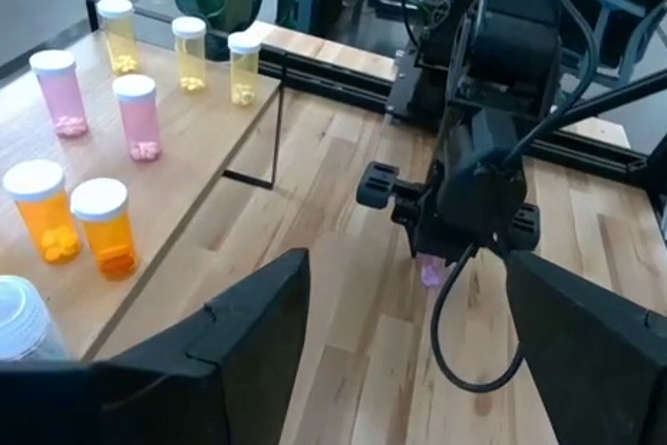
From the camera's view, to which side is the pink bottle at <52, 63> displaced from the gripper, left or right?
(A) left (B) right
A
If y counts upward from the bottom of the image, does min(y of the small orange white-capped medicine bottle at <101, 194>, y of the pink bottle at <52, 63>) equal the y of the small orange white-capped medicine bottle at <101, 194>?
(A) no (B) yes
B
If the image were displayed upside down on a monitor, which of the small orange white-capped medicine bottle at <101, 194> or the pink bottle at <52, 63> would a viewer see further down the screen?
(A) the small orange white-capped medicine bottle (B) the pink bottle
B
